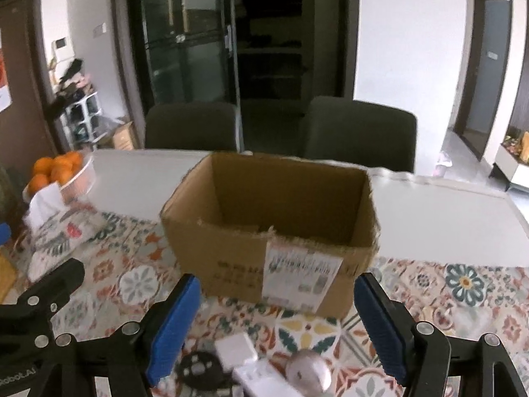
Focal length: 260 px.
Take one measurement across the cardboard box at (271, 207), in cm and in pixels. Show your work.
Actual span ≈ 19.9 cm
Opposite edges: (258, 301), (279, 157)
Span in the image = √((279 - 258)² + (301 - 157)²) = 146 px
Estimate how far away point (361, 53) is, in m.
1.082
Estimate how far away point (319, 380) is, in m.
0.235
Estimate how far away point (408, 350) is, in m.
0.064
